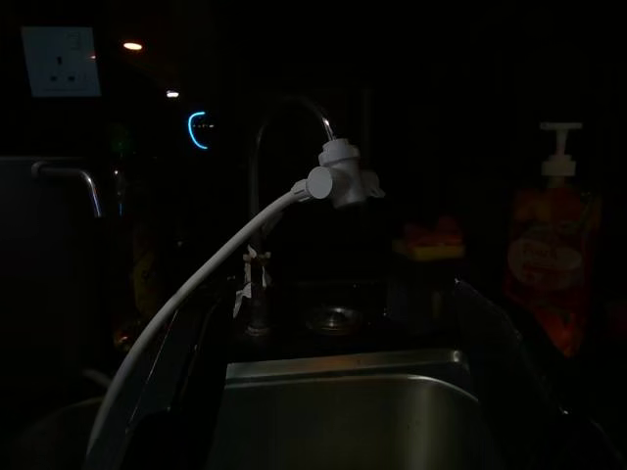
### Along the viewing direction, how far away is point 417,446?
46.9 centimeters.

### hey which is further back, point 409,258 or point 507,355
Point 409,258.

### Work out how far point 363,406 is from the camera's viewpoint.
47.8 centimeters.

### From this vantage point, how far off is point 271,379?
47.7 centimeters.

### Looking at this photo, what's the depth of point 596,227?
44.0 centimeters.

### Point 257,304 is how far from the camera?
48.5 centimeters.

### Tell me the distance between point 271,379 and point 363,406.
11.5 centimeters.

